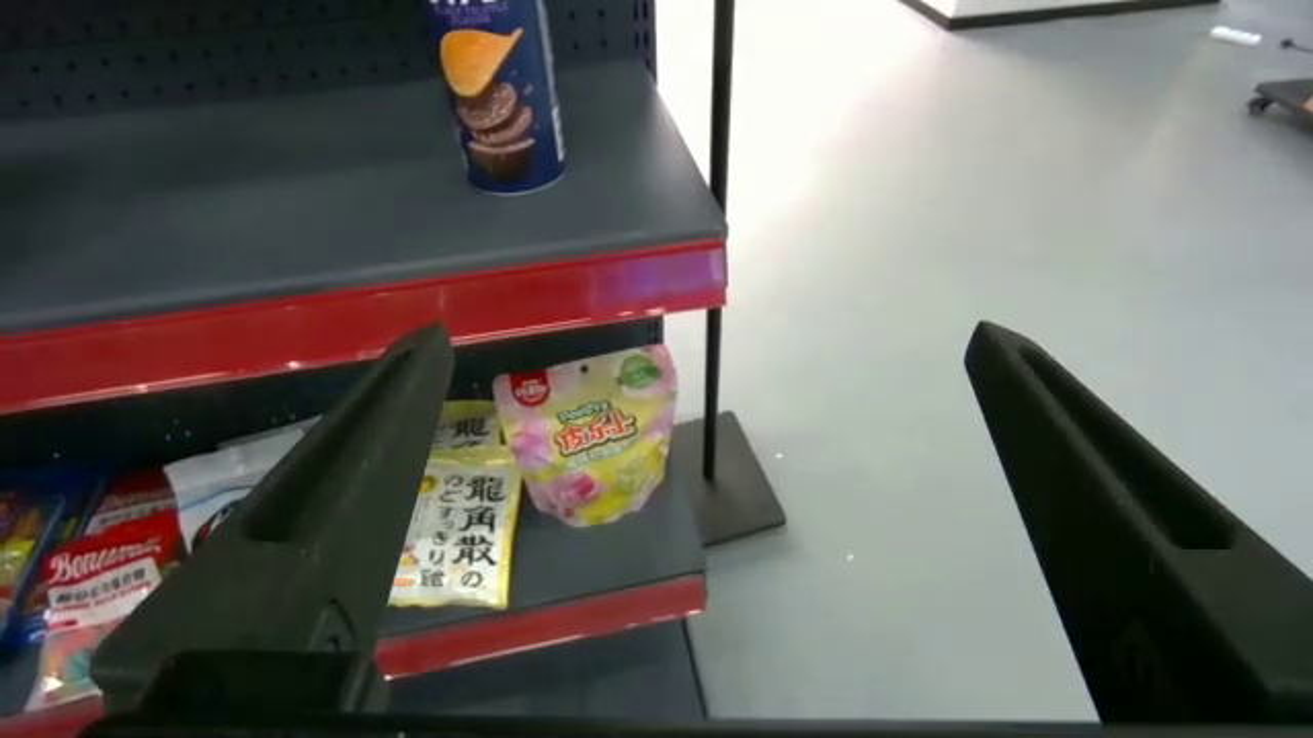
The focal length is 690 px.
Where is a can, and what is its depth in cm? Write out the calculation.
Pixel: (495, 42)
Opposite edges: (451, 100), (555, 85)
Size in pixels = sqrt((555 - 451)^2 + (100 - 85)^2) = 105 px
Actual size ≈ 6.1 cm
Depth = focal length * actual size / size in pixels = 690 * 6.1 / 105 = 40.1 cm
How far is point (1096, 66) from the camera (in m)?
2.776
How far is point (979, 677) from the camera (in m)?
1.183
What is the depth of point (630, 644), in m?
1.012
